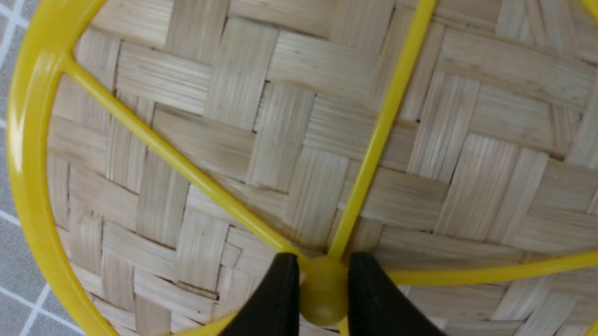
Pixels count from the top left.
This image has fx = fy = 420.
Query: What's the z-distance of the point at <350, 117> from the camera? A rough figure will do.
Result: 5 inches
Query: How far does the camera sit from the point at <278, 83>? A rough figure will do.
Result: 5 inches
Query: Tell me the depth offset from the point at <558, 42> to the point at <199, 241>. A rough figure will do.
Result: 1 inch
